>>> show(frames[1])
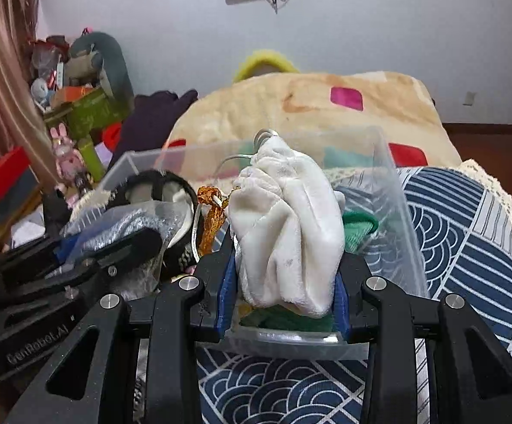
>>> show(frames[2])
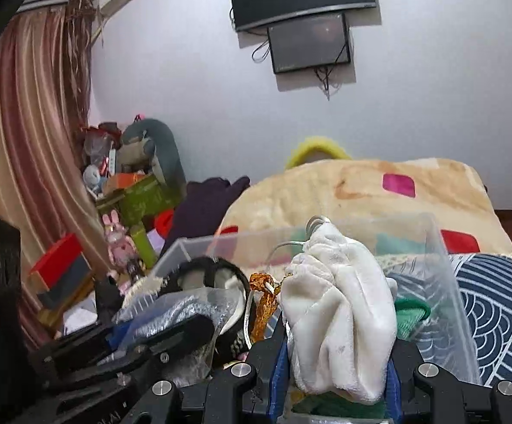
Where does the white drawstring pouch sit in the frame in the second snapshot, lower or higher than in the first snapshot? Lower
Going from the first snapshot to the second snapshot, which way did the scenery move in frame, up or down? Down
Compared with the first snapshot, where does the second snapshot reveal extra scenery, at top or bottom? Top
